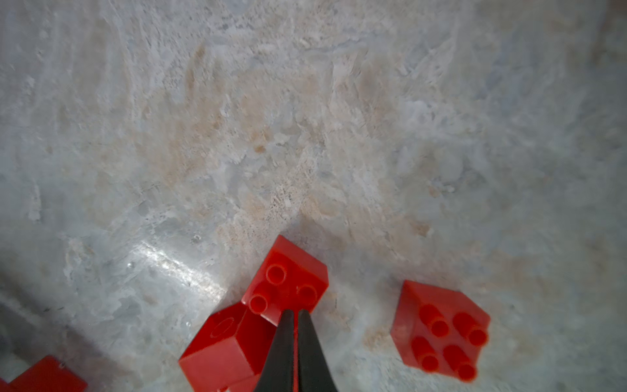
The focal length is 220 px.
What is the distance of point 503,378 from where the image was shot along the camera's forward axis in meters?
0.122

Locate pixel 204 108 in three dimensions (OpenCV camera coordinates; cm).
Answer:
(-5.1, -4.4, 11.8)

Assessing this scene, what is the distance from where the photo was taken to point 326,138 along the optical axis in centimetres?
11.5

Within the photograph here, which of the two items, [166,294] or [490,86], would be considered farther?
[166,294]

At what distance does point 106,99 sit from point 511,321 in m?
0.248

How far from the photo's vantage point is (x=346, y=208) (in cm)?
11.8

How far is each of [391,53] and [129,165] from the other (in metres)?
0.151

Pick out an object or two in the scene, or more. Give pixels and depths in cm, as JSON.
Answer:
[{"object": "loose red brick", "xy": [440, 332], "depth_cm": 9.8}]

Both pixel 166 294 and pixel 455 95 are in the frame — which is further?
pixel 166 294

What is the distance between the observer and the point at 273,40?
11.1 cm

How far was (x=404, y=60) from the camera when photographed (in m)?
0.108

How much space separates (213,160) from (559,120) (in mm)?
173

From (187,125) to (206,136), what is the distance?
1.2 centimetres

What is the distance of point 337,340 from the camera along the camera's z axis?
0.417ft

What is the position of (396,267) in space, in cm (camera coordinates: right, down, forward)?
(5.3, 3.6, 12.0)

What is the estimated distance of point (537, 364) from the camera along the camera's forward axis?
4.72 inches

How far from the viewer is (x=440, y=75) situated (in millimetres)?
107
